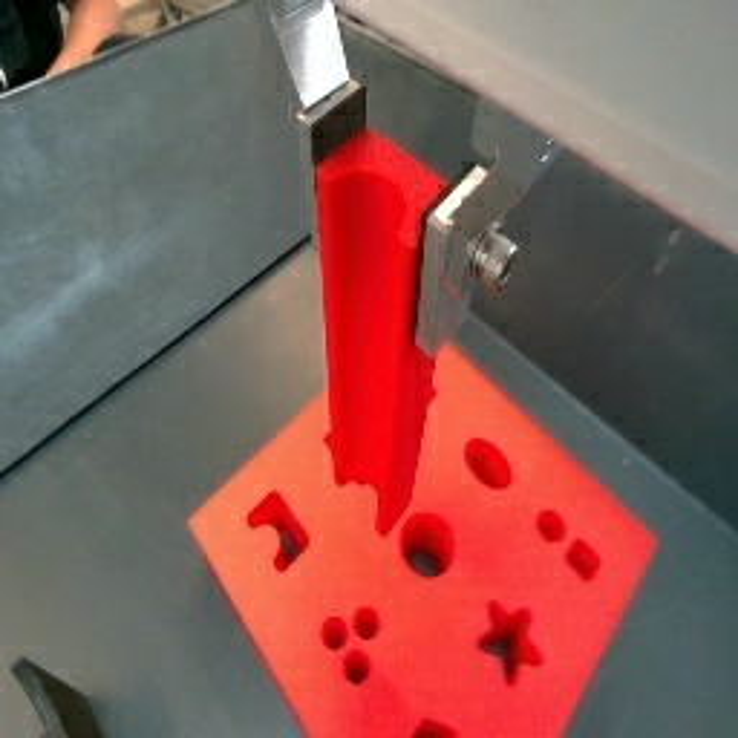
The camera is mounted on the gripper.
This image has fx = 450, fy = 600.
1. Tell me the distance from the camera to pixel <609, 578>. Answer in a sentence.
I'd say 28.9 centimetres.
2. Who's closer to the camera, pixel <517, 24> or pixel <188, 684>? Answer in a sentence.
That would be pixel <517, 24>.
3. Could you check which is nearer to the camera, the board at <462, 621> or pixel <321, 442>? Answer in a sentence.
The nearer one is the board at <462, 621>.
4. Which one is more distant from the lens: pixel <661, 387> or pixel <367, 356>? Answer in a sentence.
It's pixel <661, 387>.
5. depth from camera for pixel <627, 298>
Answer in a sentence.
I'd estimate 34.8 centimetres.
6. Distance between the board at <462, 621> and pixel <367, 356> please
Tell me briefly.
Approximately 18.1 centimetres.
